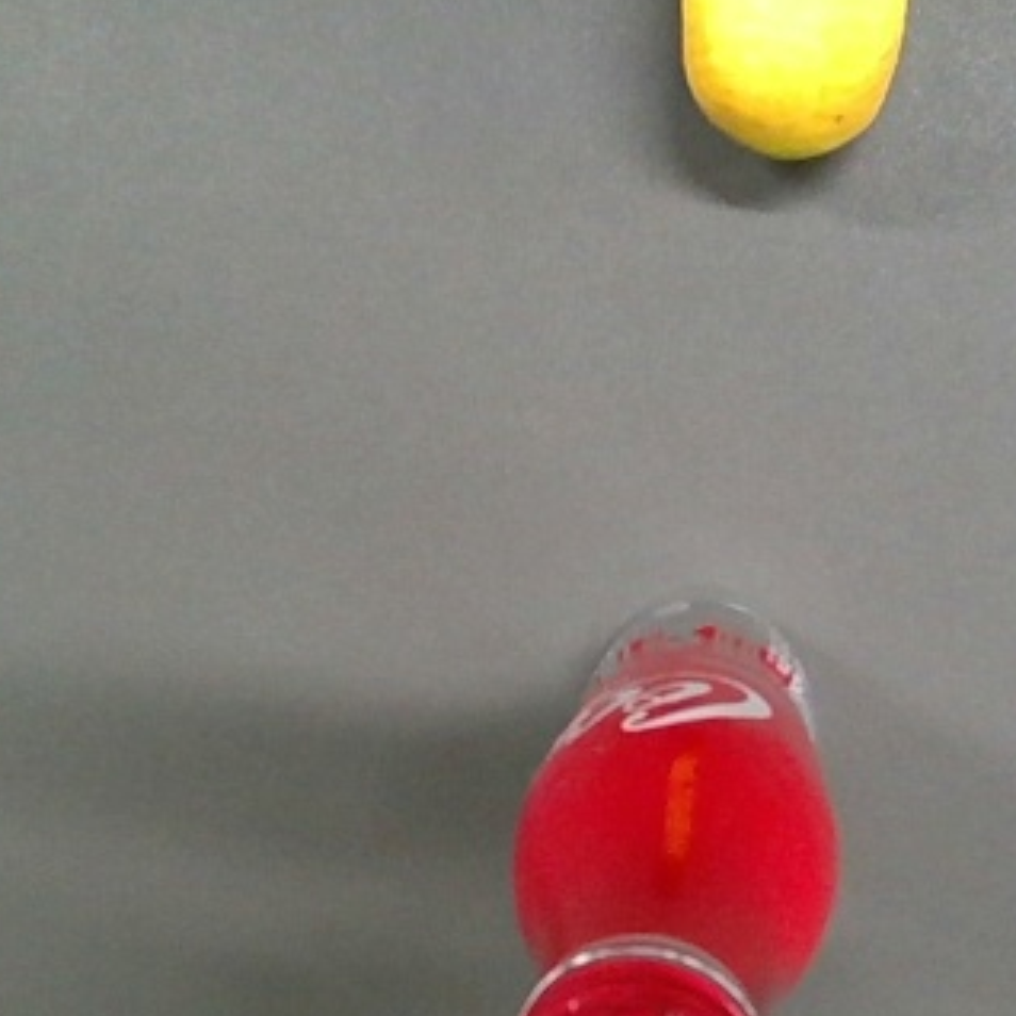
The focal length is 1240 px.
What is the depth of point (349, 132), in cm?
27.7
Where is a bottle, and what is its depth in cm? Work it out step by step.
Location: (675, 829)
Endpoints: (518, 919), (817, 936)
Size in pixels = sqrt((817 - 518)^2 + (936 - 919)^2) = 299 px
Actual size: about 4.0 cm
Depth = focal length * actual size / size in pixels = 1240 * 4.0 / 299 = 16.6 cm
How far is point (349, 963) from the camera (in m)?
0.32
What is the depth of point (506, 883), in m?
0.32
